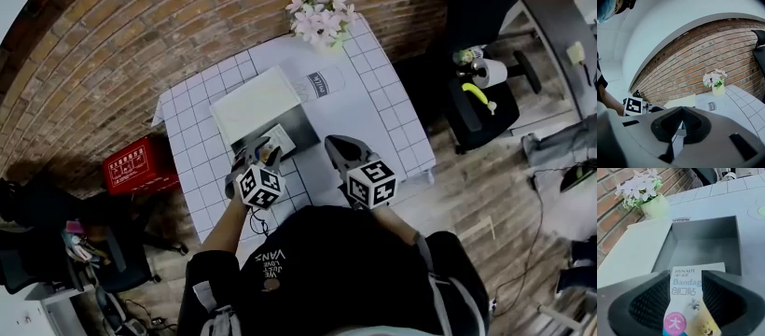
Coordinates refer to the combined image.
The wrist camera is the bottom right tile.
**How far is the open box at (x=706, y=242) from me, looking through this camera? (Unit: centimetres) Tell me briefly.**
Seen from the camera, the open box at (x=706, y=242) lies at a depth of 22.9 centimetres.

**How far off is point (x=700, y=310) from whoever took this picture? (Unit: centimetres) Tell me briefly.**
Relative to the camera, point (x=700, y=310) sits at a depth of 14.5 centimetres.

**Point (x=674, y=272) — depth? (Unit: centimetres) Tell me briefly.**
The range from the camera to point (x=674, y=272) is 19.7 centimetres.

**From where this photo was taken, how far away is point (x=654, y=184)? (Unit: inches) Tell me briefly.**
The z-distance from the camera to point (x=654, y=184) is 12.5 inches.

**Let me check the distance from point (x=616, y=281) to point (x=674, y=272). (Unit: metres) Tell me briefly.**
The direct distance between point (x=616, y=281) and point (x=674, y=272) works out to 0.102 metres.

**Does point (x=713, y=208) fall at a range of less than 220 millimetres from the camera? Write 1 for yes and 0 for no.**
0

